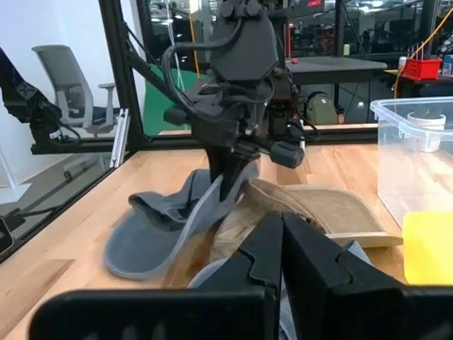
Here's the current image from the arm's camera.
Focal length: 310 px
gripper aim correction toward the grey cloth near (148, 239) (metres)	left: 0.154; down: 0.174
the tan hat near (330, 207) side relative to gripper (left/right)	right
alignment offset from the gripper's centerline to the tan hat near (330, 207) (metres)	right: 0.094; down: 0.141
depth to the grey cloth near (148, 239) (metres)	0.410
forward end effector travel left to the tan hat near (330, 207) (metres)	0.286
